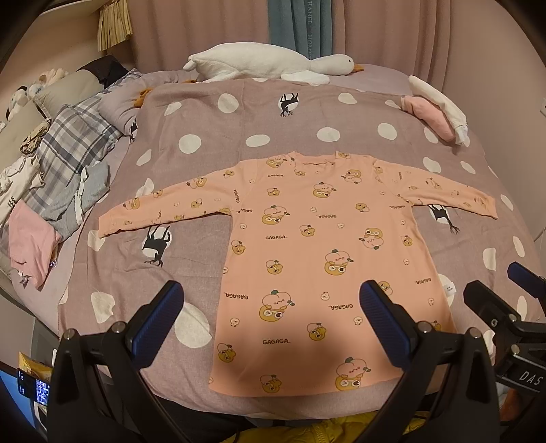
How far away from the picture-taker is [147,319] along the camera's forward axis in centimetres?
7.3

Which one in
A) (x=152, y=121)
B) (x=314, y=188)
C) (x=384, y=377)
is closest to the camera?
(x=384, y=377)

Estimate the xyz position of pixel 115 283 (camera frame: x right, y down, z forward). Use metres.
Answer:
(-0.283, 0.103, 0.286)

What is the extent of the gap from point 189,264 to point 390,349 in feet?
1.006

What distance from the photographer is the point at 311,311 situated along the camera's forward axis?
0.837ft

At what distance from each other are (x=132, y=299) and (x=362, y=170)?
1.655 ft

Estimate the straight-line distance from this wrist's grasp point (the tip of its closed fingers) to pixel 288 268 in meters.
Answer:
0.170

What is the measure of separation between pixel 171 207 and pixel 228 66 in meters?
0.527

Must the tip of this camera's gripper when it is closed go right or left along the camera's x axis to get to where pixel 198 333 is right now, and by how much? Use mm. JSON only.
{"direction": "left", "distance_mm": 102}

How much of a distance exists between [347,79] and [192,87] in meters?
0.674

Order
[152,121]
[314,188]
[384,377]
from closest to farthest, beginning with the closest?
[384,377]
[314,188]
[152,121]

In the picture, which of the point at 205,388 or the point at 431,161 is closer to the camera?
the point at 205,388

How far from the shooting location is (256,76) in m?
0.589

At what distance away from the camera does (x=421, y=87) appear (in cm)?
42.9

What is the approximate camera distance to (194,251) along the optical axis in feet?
1.075

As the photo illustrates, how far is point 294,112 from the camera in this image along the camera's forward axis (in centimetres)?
54.5

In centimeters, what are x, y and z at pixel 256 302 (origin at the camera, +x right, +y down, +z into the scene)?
(-2.3, 10.2, 26.8)

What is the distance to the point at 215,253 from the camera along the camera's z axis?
32.4 centimetres

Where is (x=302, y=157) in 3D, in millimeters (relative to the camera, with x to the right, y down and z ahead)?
(66, -158, 457)

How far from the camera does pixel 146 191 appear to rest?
16.81 inches

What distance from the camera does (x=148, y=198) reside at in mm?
408

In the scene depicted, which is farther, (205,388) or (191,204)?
(191,204)

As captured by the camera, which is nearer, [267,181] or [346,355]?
[346,355]

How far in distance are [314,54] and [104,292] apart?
138.6cm

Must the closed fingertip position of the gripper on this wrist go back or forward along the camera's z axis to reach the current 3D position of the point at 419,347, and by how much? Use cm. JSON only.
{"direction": "back", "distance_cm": 7.8}

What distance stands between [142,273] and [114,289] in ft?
0.230

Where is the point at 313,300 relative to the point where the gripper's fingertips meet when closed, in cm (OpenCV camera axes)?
(5.5, 6.5, 13.4)
